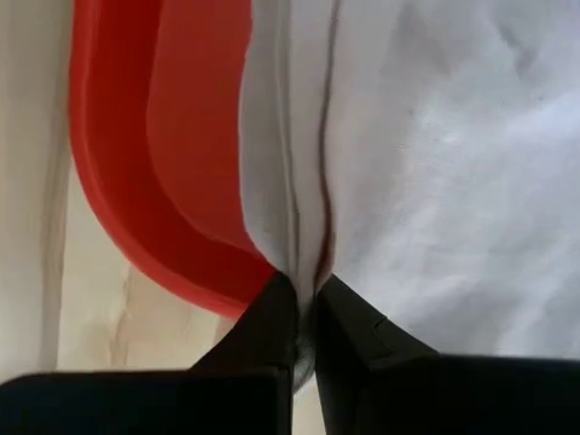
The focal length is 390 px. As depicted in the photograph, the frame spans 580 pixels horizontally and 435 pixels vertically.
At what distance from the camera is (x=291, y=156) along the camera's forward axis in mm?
120

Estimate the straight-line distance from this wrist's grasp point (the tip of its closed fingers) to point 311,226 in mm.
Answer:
17

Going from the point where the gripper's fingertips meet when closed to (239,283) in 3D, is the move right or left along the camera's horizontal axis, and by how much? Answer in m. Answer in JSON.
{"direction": "left", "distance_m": 0.023}

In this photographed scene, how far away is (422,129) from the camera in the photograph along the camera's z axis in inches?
5.06

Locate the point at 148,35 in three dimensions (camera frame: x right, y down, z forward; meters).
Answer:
(-0.054, -0.069, 0.145)

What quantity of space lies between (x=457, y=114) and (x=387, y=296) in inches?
2.61

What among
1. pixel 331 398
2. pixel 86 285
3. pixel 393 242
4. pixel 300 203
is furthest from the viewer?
pixel 86 285

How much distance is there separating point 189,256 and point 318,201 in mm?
69

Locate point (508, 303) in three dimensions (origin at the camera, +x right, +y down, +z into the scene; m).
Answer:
(0.077, 0.031, 0.145)

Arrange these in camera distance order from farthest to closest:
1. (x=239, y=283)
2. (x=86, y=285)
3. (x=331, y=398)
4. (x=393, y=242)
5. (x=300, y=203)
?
1. (x=86, y=285)
2. (x=239, y=283)
3. (x=393, y=242)
4. (x=300, y=203)
5. (x=331, y=398)

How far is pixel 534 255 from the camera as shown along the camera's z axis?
5.47 inches

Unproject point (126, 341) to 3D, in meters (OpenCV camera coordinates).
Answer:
(-0.086, 0.065, 0.200)

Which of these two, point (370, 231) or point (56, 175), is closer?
point (370, 231)

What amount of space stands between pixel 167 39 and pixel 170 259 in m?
0.087

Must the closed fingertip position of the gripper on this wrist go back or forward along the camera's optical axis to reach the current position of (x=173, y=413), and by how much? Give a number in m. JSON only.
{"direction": "back", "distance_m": 0.075}

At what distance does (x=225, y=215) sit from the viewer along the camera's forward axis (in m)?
0.164

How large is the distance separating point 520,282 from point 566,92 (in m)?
0.063

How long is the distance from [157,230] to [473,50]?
0.427 feet

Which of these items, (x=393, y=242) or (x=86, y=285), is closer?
(x=393, y=242)

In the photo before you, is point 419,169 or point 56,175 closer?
point 419,169

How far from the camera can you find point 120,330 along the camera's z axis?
7.81 inches

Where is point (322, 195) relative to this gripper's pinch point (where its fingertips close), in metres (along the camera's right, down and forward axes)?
(0.007, -0.026, 0.013)

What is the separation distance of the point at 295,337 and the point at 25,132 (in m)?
0.174

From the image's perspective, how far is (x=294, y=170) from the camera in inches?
4.72

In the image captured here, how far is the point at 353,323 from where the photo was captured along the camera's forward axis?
73mm

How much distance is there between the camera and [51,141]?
0.174m

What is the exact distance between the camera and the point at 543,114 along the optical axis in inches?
4.95
